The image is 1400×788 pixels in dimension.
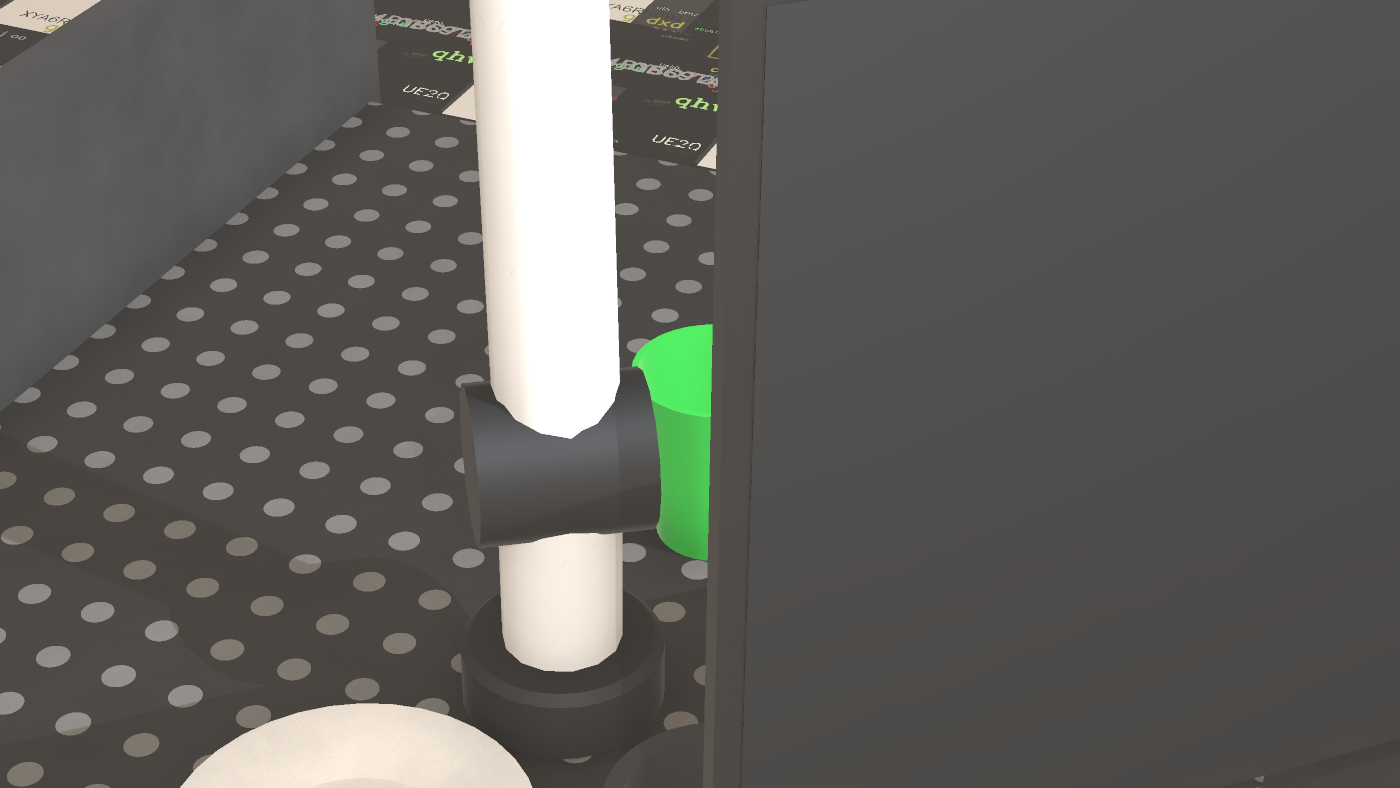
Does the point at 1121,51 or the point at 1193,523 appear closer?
the point at 1121,51

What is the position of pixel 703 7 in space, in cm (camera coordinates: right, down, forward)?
(0.6, -61.2, 370.8)

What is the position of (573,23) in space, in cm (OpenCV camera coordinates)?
(-4.5, -13.1, 82.6)

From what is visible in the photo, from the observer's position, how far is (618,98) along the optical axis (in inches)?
135.14

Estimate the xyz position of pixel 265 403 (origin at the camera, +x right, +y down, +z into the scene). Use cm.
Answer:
(-21.9, 0.5, 117.8)

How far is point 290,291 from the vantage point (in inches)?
49.98

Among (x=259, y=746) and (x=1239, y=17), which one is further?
(x=259, y=746)

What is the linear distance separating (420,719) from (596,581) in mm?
97

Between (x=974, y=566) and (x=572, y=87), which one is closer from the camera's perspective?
(x=974, y=566)

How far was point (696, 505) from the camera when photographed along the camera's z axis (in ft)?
3.456

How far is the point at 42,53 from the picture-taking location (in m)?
1.153

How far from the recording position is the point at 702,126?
11.027 feet

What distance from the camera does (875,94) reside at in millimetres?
589

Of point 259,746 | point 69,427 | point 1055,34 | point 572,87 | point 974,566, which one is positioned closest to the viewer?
point 1055,34

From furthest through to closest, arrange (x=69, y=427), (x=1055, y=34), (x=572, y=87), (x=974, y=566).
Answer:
(x=69, y=427)
(x=572, y=87)
(x=974, y=566)
(x=1055, y=34)

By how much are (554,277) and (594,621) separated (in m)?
0.157

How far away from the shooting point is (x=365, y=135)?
1.425 meters

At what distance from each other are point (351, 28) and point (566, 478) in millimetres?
605

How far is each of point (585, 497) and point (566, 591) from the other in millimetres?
51

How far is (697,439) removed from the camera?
1.027 meters

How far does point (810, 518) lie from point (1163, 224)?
12.7 cm

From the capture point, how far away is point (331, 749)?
94.9 cm

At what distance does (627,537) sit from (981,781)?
1.223 feet
